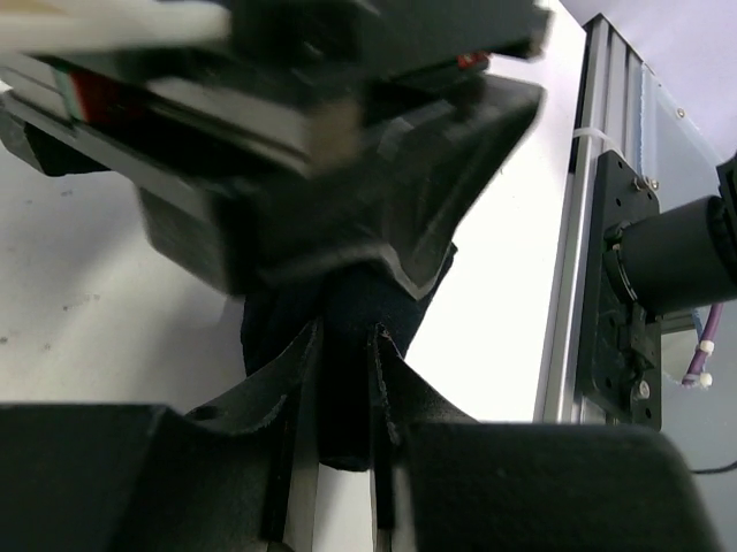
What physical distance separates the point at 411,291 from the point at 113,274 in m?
0.094

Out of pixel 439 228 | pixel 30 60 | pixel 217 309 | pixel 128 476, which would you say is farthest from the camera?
pixel 217 309

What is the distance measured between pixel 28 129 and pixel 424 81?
2.81 inches

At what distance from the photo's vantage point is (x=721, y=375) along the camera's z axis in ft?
1.155

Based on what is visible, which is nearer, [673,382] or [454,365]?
[454,365]

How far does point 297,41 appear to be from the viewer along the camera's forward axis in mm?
50

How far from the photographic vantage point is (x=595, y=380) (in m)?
0.241

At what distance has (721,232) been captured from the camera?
0.241 meters

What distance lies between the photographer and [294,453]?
0.077 meters

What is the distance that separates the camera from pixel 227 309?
0.155 meters

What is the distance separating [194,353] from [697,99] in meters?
0.564

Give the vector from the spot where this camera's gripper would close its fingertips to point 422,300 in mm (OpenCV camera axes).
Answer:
(26, -10, 11)

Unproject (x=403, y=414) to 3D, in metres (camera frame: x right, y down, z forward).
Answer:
(0.006, 0.023, 0.077)

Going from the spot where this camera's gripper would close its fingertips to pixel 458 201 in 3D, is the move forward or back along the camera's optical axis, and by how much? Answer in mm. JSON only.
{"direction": "back", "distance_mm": 24}

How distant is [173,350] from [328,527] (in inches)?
3.14

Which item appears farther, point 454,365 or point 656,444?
point 454,365

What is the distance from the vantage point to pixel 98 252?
0.454 feet

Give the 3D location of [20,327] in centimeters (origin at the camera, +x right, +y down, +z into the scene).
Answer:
(-9.5, 1.3, 12.3)

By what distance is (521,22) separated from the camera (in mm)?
91

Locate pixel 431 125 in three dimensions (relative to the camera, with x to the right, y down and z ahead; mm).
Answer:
(12, -28, 82)

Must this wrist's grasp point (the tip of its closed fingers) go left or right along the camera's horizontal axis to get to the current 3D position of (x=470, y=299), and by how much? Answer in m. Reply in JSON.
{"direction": "right", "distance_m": 0.057}

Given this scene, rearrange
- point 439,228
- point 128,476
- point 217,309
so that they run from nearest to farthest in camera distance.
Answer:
point 128,476, point 439,228, point 217,309

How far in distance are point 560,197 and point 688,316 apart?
14.3cm

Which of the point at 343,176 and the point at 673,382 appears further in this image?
the point at 673,382

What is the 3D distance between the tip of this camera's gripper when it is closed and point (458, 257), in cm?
9.9

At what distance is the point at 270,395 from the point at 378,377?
23 mm

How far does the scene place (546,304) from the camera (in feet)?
0.847
